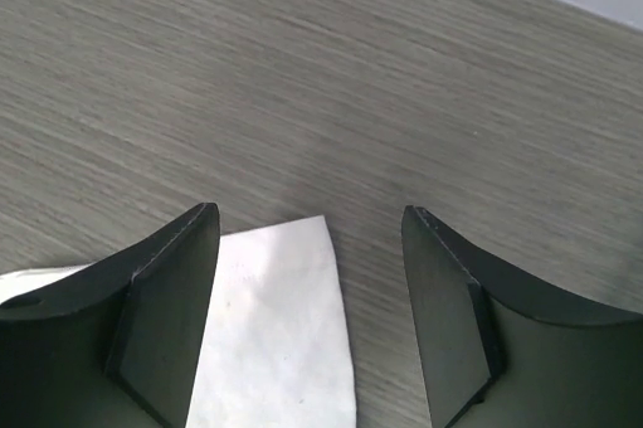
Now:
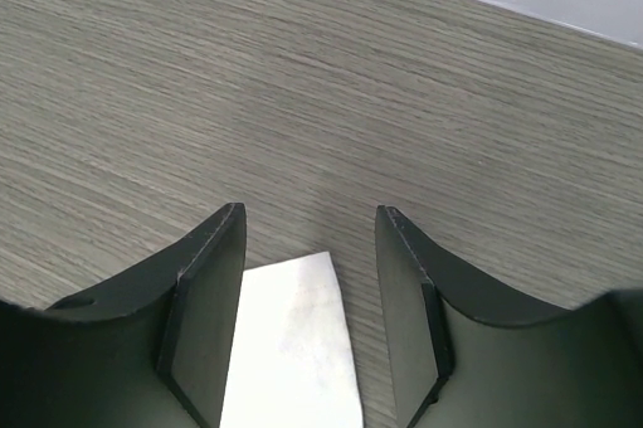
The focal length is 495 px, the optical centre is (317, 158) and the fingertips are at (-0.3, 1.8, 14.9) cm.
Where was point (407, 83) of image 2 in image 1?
[406, 52]
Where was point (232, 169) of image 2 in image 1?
[228, 131]
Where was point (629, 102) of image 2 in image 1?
[622, 80]
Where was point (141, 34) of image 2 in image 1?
out of view
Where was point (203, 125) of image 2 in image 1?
[198, 85]
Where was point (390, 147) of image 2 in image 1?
[388, 115]
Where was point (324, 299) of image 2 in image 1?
[318, 262]
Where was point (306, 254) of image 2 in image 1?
[300, 218]
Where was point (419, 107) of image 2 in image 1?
[418, 76]
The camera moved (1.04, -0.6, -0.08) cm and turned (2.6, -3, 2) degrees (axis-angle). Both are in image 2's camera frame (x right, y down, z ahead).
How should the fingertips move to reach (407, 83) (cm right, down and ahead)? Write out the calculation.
Same point in image 1: (406, 52)
Lens distortion: small
Corrected for the turn = (406, 52) rotated by (-2.6, 3, -2) degrees = (429, 71)
Shift in x = 429 - 407 = 22 px
Pixels from centre = 429 - 317 = 112 px
Depth = (focal length × move right - pixels from centre × move ahead) / shift = (495 × 1.04 - 112 × (-0.08)) / 22 = (514.8 - (-8.96)) / 22 = 523.76 / 22 = 23.8 cm
Right of the camera = (x - centre x) × depth / focal length = (407 - 317) × 23.8 / 495 = 4.3 cm
Down from the camera = (y - centre y) × depth / focal length = (83 - 158) × 23.8 / 495 = -3.6 cm
Offset = (right, down, depth) - fingertips = (4.3, -3.6, 23.8) - (-0.3, 1.8, 14.9) = (4.6, -5.4, 8.9) cm
Would closing now pinch that exact spot? no
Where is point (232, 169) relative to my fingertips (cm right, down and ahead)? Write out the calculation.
Same point in image 1: (228, 131)
Lens distortion: small
Corrected for the turn = (228, 131) rotated by (-2.6, 3, -2) degrees = (254, 156)
Shift in x = 254 - 232 = 22 px
Pixels from centre = 254 - 317 = -63 px
Depth = (focal length × move right - pixels from centre × move ahead) / shift = (495 × 1.04 - (-63) × (-0.08)) / 22 = (514.8 - 5.04) / 22 = 509.76 / 22 = 23.2 cm
Right of the camera = (x - centre x) × depth / focal length = (232 - 317) × 23.2 / 495 = -4.0 cm
Down from the camera = (y - centre y) × depth / focal length = (169 - 158) × 23.2 / 495 = 0.5 cm
Offset = (right, down, depth) - fingertips = (-4.0, 0.5, 23.2) - (-0.3, 1.8, 14.9) = (-3.7, -1.3, 8.3) cm
Would closing now pinch that exact spot? no
